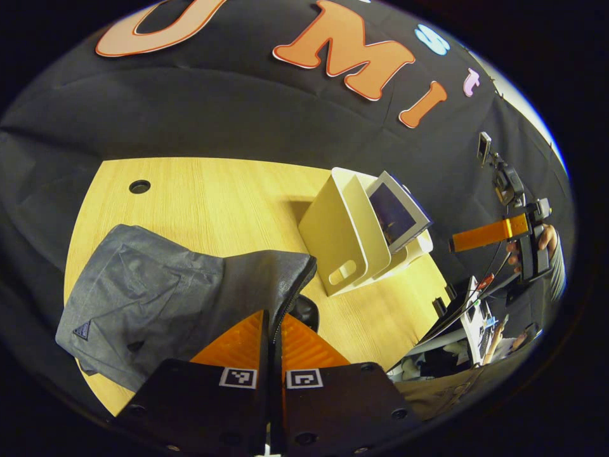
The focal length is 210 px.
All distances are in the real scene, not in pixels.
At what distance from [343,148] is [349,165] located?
13.8 cm

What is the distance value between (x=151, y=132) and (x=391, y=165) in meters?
1.033

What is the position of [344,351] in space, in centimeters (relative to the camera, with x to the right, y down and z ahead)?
(9.5, 28.4, 34.3)

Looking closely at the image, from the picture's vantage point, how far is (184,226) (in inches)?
14.26

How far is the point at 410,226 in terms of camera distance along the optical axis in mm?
383

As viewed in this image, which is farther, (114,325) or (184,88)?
(184,88)

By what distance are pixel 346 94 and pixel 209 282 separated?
0.643 meters

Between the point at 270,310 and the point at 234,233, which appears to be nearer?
the point at 270,310

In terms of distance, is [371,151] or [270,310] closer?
[270,310]

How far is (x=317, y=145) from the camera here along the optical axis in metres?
0.665

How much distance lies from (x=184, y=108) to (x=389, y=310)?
2.579ft

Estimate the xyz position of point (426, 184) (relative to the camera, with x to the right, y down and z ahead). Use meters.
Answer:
(0.939, -0.372, 1.304)

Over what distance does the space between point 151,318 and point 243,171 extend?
510 millimetres

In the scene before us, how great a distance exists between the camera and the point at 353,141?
0.701 meters

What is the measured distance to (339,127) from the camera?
60.7 cm

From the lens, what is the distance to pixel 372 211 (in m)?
0.410

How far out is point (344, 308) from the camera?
1.369 feet

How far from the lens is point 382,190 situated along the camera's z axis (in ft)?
1.478

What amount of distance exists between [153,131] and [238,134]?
24.4 centimetres

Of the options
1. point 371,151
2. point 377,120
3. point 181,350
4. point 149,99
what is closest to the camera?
point 181,350

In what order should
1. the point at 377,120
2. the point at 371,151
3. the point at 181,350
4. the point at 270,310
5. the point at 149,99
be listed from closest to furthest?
the point at 270,310 → the point at 181,350 → the point at 149,99 → the point at 377,120 → the point at 371,151

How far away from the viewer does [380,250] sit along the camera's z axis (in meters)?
0.393

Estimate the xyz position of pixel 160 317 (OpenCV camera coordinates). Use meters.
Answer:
(-0.203, 0.149, 0.212)
